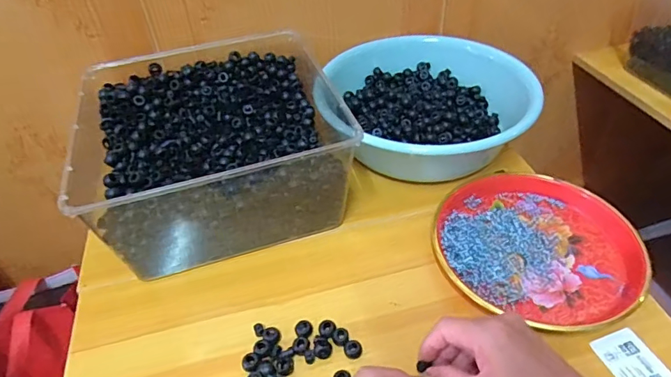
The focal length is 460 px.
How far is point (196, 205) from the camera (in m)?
0.519
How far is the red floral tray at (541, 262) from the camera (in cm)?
52.3
